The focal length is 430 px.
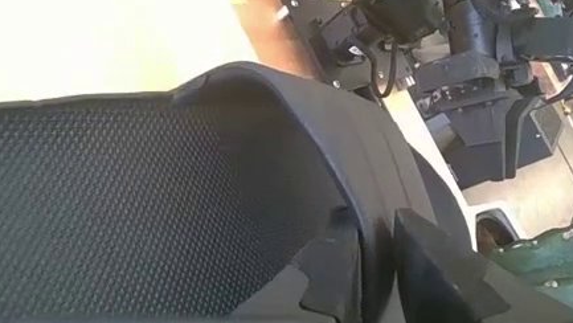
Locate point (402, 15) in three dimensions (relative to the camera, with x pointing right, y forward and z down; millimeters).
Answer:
(123, 441, -153)

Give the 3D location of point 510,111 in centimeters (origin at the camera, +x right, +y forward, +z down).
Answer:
(19.0, 34.9, -4.2)

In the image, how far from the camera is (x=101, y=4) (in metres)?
0.356

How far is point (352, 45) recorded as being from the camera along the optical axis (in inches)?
19.45

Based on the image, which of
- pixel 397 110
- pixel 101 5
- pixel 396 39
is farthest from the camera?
pixel 397 110

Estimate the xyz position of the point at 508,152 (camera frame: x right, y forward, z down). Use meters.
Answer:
(0.190, 0.351, -0.007)

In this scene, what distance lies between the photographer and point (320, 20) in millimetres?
516

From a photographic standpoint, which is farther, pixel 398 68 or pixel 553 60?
pixel 398 68

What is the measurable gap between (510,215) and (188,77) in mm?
316

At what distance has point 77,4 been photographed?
343mm

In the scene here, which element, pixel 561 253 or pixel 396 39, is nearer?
pixel 561 253

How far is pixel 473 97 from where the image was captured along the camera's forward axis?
1.098 feet

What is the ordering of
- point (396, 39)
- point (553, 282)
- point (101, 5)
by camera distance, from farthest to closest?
1. point (396, 39)
2. point (101, 5)
3. point (553, 282)

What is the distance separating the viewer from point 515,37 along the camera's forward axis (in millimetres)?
338

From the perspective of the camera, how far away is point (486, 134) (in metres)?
0.339

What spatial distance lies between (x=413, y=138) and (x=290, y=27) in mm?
235

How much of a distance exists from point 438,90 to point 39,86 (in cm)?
28.1

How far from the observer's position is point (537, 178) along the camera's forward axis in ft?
10.576

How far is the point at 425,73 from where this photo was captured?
32.1 cm

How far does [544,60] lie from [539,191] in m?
3.301

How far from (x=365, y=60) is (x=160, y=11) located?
0.853 ft

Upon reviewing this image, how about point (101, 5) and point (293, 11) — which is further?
point (293, 11)

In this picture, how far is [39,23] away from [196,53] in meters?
0.125
